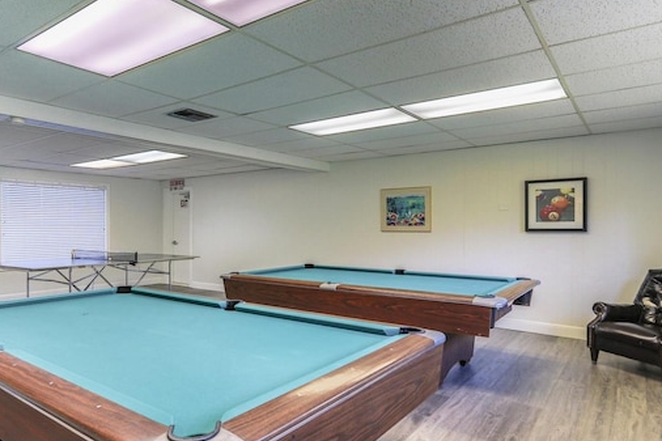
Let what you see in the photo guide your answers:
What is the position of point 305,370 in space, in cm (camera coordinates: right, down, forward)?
(-9, 52, 147)

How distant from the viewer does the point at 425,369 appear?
1.75 meters

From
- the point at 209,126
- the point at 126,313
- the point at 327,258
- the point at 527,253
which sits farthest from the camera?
the point at 327,258

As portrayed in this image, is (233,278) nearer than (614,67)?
No

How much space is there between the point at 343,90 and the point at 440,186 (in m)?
2.89

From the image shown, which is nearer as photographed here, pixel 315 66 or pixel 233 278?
pixel 315 66

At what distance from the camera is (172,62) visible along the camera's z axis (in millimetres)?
2585

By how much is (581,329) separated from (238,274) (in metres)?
3.80

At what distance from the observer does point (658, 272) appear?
4102 millimetres

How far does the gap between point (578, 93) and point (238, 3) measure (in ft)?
8.61

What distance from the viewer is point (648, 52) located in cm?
249

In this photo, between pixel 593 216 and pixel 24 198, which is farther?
pixel 24 198

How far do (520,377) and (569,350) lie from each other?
1.14 m

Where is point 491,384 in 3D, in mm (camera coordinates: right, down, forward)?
(1269, 1301, 3410)

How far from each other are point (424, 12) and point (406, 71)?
0.75m

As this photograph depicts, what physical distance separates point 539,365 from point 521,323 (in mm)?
1333

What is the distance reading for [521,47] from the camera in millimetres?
2450

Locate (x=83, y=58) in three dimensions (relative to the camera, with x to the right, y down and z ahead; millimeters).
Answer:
(-1475, -962, 2526)

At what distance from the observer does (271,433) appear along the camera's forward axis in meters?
0.97

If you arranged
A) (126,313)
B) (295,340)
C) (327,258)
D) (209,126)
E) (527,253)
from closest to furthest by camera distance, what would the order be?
(295,340), (126,313), (209,126), (527,253), (327,258)

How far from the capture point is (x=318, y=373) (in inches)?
53.4

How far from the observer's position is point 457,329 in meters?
2.99

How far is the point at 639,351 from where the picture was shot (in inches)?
138
